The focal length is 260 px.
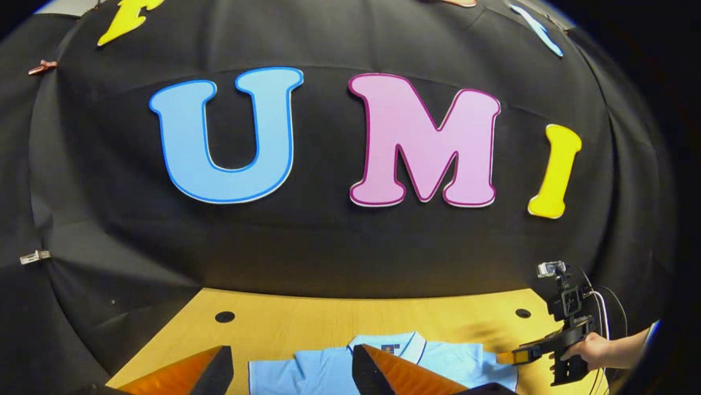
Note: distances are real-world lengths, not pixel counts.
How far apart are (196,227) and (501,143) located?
2.469 ft

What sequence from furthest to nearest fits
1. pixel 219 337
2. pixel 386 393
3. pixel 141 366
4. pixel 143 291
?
1. pixel 143 291
2. pixel 219 337
3. pixel 141 366
4. pixel 386 393

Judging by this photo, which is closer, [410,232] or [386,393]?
[386,393]

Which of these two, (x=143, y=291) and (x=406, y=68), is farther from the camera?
(x=143, y=291)

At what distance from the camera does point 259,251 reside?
0.57 m

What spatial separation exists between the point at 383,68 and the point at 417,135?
167mm

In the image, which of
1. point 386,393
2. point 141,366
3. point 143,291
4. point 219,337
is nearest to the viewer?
point 386,393

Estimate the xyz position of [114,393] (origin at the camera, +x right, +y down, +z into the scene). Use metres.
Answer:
(-0.084, 0.081, 0.033)

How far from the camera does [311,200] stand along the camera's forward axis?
1.707 ft

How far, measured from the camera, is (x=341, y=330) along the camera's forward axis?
534mm

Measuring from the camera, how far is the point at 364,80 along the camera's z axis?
452mm

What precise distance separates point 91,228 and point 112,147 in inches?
11.07

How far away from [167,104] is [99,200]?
383mm

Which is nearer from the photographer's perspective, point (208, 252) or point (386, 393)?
point (386, 393)

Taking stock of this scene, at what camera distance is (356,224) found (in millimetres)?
553

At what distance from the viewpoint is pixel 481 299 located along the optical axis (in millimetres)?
670

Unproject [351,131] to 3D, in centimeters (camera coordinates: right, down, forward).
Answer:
(0.6, -14.5, 47.6)

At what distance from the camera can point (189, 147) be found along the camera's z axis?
1.463 ft

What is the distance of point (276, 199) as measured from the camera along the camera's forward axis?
0.51 m

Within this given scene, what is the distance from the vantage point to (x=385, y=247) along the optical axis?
23.02 inches

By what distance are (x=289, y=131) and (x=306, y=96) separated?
86mm

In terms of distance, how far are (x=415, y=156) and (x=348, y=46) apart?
0.942ft

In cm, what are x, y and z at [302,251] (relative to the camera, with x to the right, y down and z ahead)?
(-11.1, 14.4, 58.0)
